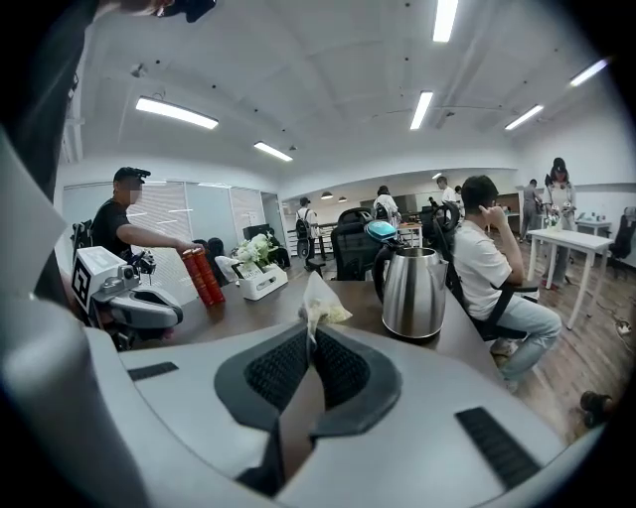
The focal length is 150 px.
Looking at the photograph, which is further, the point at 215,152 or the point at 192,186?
the point at 215,152

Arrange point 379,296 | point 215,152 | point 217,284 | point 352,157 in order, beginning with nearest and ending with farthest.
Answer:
point 379,296 < point 217,284 < point 215,152 < point 352,157

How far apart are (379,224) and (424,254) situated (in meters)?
0.145

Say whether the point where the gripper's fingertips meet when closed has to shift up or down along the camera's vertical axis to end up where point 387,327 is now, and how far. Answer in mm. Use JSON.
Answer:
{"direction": "down", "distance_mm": 157}

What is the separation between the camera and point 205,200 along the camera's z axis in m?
2.667

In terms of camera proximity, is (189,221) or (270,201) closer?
(189,221)

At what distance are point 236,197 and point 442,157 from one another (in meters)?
5.643

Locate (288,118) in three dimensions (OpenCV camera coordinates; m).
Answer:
(-0.636, -3.088, 2.824)

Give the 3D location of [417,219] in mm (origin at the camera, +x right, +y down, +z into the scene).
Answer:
(2725, -815, 3532)

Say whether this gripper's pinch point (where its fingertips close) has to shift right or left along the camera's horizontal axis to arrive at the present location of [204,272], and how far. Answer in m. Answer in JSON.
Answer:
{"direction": "left", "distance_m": 0.507}

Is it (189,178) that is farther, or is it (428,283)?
(189,178)

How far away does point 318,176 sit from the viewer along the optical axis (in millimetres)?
4430

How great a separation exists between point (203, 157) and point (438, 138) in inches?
232.67

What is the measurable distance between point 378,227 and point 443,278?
203mm

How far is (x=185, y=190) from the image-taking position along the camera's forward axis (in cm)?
225.2

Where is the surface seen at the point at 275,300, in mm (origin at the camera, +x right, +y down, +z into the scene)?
(-178, 222, 636)

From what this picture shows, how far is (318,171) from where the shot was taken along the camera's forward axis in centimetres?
438.2

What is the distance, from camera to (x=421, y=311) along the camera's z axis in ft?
0.885

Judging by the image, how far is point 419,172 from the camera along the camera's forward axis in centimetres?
342.0

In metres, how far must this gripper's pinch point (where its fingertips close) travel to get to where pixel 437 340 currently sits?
0.365

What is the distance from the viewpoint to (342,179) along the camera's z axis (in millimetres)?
4219

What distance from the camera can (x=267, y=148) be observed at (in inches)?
108.41

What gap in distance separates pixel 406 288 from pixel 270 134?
4.486m

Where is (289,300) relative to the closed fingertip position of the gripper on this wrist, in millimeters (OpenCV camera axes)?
(-106, 162, 515)

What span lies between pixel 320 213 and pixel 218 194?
3.491m

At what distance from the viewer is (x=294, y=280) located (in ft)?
2.804

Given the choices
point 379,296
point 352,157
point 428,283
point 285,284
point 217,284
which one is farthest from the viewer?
point 352,157
